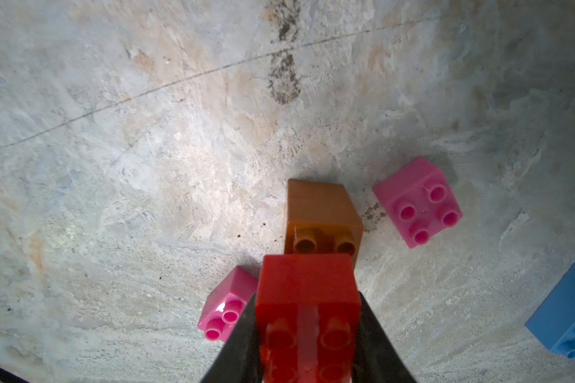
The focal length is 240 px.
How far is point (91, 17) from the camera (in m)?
0.097
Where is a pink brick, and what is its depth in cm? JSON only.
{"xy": [415, 197], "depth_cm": 11.8}
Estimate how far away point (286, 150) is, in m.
0.123
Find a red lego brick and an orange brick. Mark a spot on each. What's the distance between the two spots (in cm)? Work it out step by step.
Red lego brick: pixel (307, 302), depth: about 7.1 cm
Orange brick: pixel (323, 226), depth: about 10.1 cm
Offset in the image plane: about 1.6 cm
Depth offset = 10.1 - 7.1 = 3.0 cm
Distance = sqrt(offset in the image plane^2 + depth offset^2) = sqrt(1.6^2 + 3.0^2) = 3.4 cm
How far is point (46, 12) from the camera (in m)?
0.096
